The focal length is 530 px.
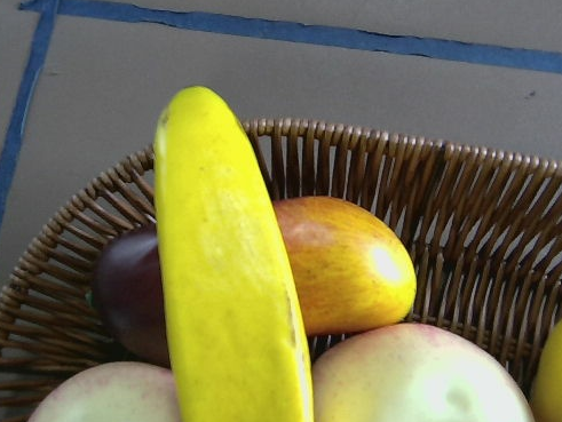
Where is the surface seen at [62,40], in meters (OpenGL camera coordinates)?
(-0.113, 0.088, -0.273)

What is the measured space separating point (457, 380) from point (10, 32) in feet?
0.884

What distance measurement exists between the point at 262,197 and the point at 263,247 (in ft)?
0.056

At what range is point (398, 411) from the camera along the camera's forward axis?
0.519ft

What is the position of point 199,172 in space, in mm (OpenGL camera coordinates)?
(-23, 11, -152)

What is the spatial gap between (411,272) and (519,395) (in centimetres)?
5.4

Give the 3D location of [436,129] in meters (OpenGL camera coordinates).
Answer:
(0.072, 0.038, -0.251)

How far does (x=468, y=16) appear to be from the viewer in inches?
10.26

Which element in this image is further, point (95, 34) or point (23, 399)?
point (95, 34)

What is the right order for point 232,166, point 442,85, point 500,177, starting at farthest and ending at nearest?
point 442,85
point 500,177
point 232,166

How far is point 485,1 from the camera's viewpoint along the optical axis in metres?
0.262

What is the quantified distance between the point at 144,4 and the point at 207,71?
5.1cm

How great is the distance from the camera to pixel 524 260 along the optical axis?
224mm

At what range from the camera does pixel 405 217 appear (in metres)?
0.224

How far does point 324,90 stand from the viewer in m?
0.258

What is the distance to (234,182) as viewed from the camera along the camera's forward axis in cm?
15.2

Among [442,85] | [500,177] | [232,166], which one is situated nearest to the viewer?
[232,166]

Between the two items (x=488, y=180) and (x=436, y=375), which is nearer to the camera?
(x=436, y=375)

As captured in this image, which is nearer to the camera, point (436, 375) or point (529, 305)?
point (436, 375)

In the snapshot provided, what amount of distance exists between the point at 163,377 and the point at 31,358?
0.238ft

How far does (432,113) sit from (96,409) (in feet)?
0.626

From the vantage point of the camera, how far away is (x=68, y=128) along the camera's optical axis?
26.4 cm

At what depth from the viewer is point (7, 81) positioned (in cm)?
27.1
